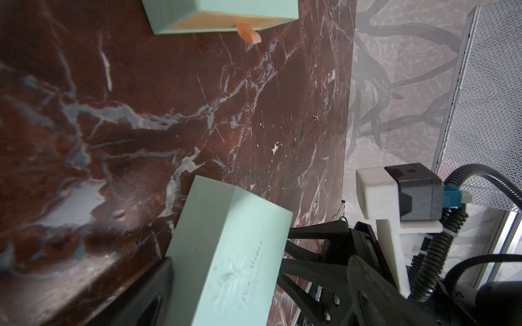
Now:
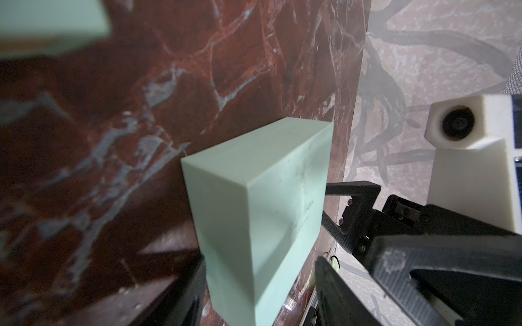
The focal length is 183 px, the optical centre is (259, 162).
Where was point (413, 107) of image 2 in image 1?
[395, 83]
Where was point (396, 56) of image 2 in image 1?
[379, 45]
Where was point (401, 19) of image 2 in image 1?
[380, 17]
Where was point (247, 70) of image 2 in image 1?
[294, 44]
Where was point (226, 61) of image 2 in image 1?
[288, 38]
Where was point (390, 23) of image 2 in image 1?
[372, 21]
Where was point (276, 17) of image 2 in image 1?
[304, 19]
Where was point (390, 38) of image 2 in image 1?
[373, 32]
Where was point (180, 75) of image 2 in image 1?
[277, 42]
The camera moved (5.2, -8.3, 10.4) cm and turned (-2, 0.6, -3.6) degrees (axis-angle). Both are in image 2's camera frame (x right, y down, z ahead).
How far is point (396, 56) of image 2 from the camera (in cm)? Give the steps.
Match in image 1: (379, 45)
Lens distortion: small, but non-square pixels can throw off triangulation
Estimated depth ≈ 36.3 cm
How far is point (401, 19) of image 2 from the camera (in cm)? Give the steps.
Match in image 1: (380, 17)
Lens distortion: small, but non-square pixels can throw off triangulation
Estimated depth ≈ 34.3 cm
